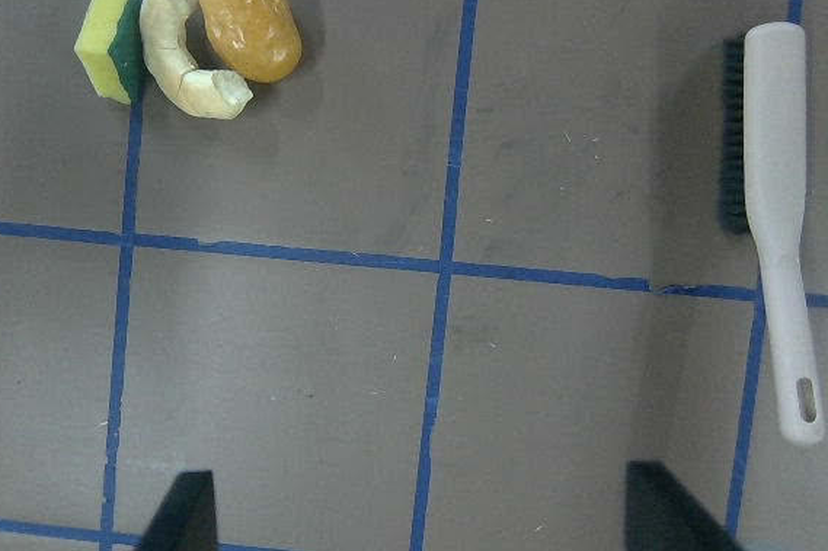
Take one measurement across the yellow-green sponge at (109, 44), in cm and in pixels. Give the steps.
Physical size ≈ 4.6 cm
Edges: (74, 44), (140, 44)
Size in the image = 140 - 74 = 66 px
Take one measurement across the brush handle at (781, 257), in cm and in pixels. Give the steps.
Physical size ≈ 26.9 cm
Edges: (770, 24), (791, 439)
Size in the image = √((791 - 770)² + (439 - 24)²) = 416 px
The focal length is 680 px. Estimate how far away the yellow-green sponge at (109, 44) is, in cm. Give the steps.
Depth = focal length × physical size / size in the image = 680 × 4.6 / 66 = 47.4 cm
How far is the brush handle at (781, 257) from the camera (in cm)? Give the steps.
Depth = focal length × physical size / size in the image = 680 × 26.9 / 416 = 44.0 cm
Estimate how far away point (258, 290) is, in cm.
51.7
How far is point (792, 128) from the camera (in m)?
0.45
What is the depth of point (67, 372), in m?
0.53
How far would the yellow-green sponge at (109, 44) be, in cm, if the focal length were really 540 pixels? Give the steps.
Depth = focal length × physical size / size in the image = 540 × 4.6 / 66 = 37.6 cm
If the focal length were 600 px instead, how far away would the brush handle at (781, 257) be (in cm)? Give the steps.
Depth = focal length × physical size / size in the image = 600 × 26.9 / 416 = 38.8 cm
